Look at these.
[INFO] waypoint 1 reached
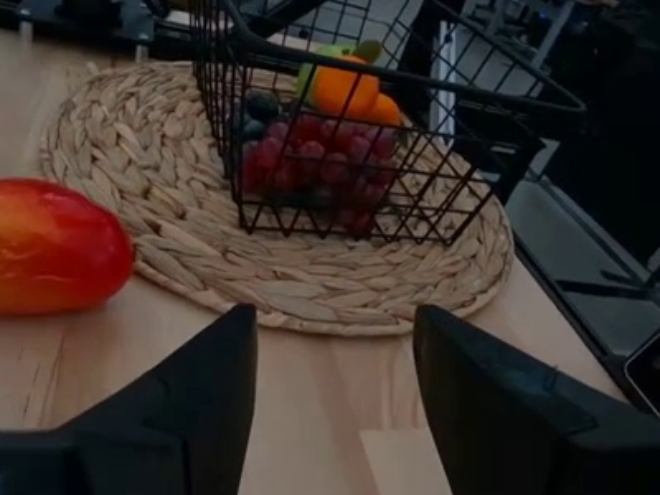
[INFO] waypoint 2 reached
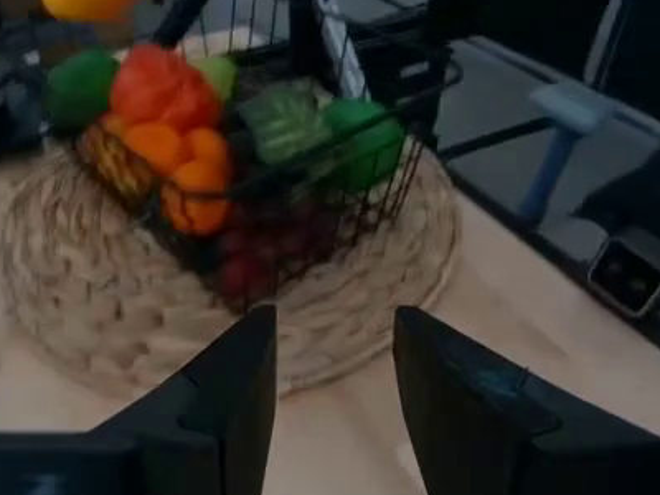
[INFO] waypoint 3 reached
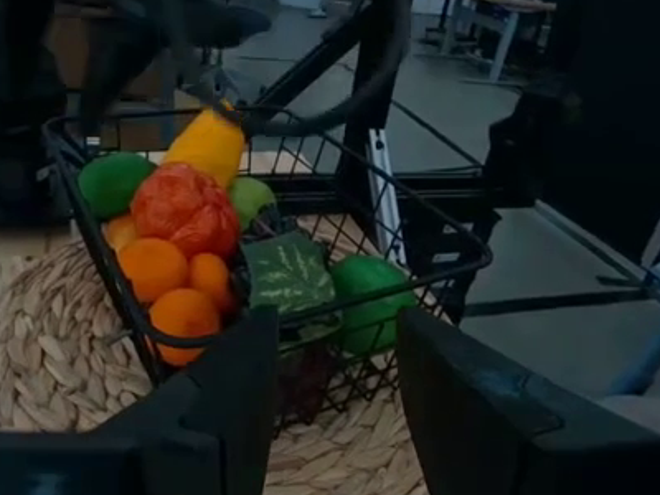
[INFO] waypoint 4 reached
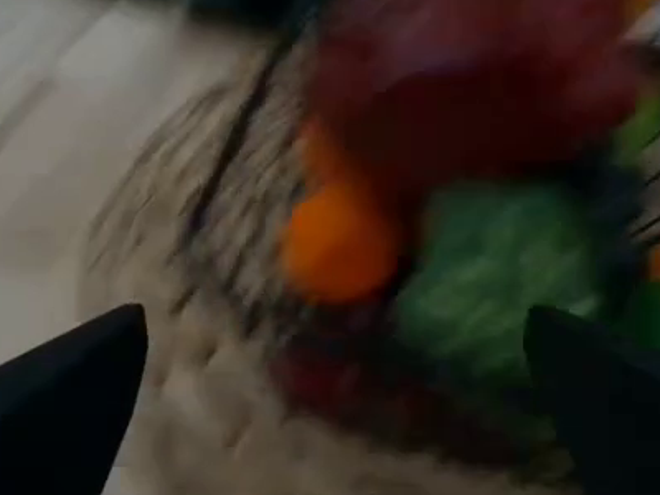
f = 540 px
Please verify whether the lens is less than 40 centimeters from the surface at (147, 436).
yes
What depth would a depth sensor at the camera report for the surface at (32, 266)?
27.4 centimeters
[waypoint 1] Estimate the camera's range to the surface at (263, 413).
25.2 centimeters
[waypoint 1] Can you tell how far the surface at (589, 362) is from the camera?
36.7 centimeters
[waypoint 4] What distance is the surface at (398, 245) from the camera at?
19.0 centimeters
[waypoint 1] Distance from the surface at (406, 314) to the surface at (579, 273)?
224.5 centimeters
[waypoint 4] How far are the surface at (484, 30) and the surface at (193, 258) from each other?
18.9 centimeters
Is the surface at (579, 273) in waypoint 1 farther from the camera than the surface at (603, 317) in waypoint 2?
yes
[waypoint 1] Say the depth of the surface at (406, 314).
32.7 centimeters
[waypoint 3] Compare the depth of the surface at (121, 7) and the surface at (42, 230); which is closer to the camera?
the surface at (121, 7)
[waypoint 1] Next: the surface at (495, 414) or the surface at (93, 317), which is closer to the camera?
the surface at (495, 414)
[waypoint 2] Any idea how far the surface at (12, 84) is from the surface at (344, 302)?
45.2 centimeters
